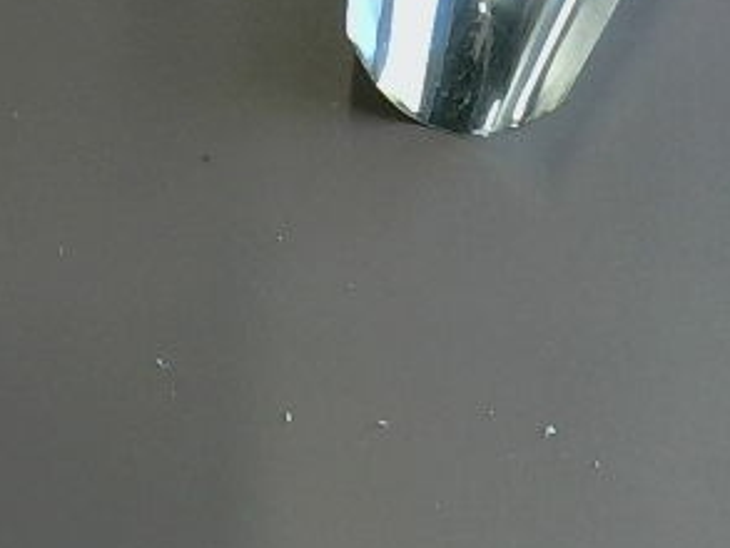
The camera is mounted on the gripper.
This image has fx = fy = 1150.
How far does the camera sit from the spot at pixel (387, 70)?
It's roughly 0.350 m from the lens.
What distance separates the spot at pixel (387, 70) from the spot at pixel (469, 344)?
Around 0.086 m.
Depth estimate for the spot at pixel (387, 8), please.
0.347 m.
